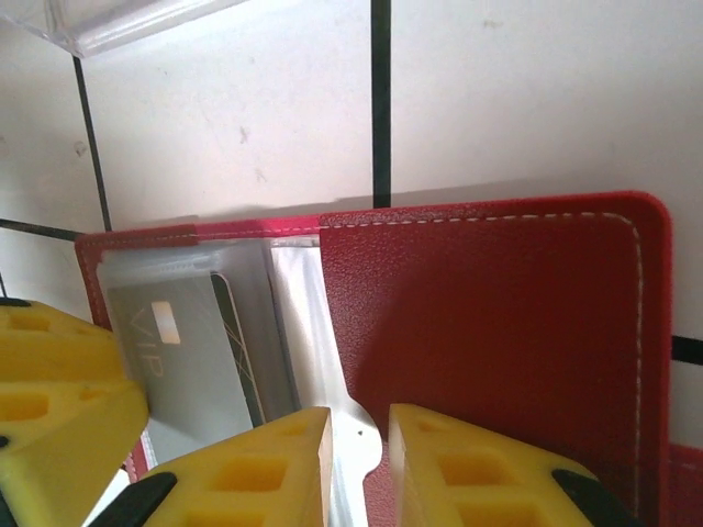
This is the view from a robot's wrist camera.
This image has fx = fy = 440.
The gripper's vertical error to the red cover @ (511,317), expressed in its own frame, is 32 mm up.
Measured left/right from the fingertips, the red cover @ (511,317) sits 25 mm to the right.
